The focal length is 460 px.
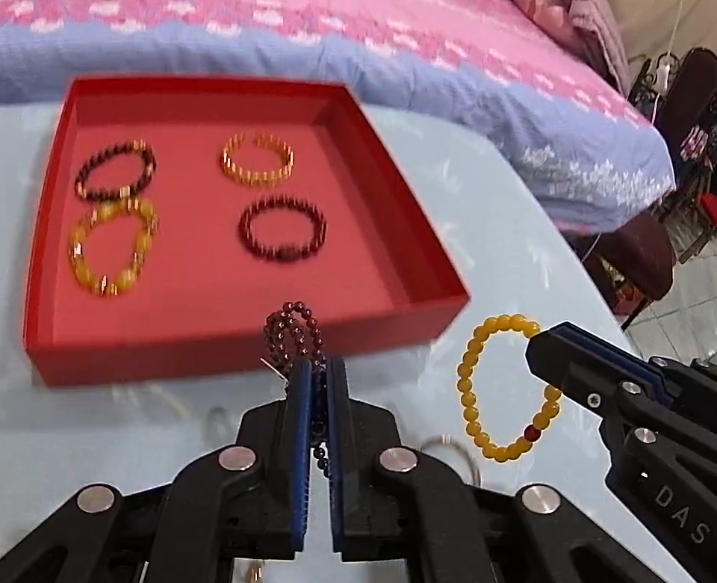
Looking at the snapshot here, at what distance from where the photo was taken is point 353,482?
75 millimetres

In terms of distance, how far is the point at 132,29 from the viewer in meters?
0.367

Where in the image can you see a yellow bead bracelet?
(505, 389)

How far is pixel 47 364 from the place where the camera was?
0.178 meters

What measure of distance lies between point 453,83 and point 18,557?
58.6cm

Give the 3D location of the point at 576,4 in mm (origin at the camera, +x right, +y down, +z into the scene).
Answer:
(522, -638, 822)

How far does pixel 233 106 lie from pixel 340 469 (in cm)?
35.5

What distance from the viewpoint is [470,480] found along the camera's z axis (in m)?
0.252

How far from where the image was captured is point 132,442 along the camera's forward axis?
204mm

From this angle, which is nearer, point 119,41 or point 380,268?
point 380,268

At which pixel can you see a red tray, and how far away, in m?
[415,243], 0.310 m

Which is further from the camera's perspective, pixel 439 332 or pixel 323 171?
pixel 323 171

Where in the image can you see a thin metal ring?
[456,456]

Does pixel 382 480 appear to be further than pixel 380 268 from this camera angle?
No

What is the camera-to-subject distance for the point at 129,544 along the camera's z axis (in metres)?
0.058

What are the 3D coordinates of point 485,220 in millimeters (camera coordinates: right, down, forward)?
(116, -63, 404)

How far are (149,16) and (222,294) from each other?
1.141 ft

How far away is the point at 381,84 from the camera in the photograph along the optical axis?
48.2 centimetres

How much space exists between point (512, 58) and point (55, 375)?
0.784 metres

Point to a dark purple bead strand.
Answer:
(293, 336)

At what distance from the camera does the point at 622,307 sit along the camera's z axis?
1545 millimetres
